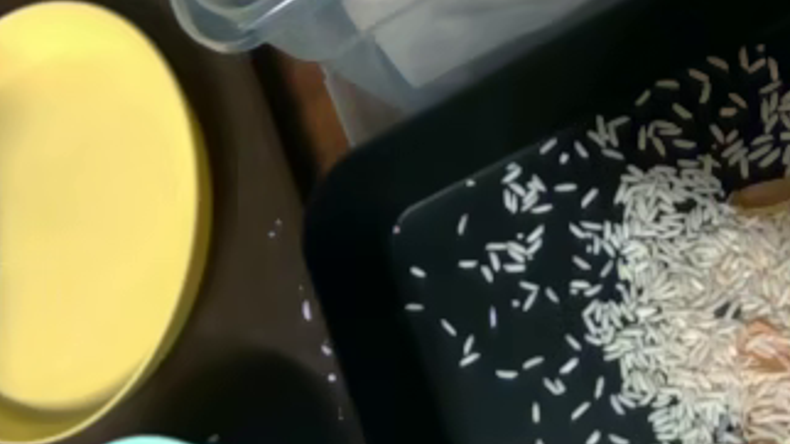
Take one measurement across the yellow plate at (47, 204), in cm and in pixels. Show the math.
Actual size ≈ 17.8 cm
Edge pixels: (26, 7), (72, 432)
Apparent size = √((72 - 26)² + (432 - 7)²) = 427 px
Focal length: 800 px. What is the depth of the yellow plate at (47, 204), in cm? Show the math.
Distance from the camera = focal length · actual size / apparent size = 800 · 17.8 / 427 = 33.3 cm
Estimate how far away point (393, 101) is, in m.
0.263
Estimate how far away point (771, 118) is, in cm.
22.0
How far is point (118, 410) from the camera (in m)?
0.322
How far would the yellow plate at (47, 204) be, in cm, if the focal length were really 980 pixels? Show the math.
Distance from the camera = focal length · actual size / apparent size = 980 · 17.8 / 427 = 40.9 cm
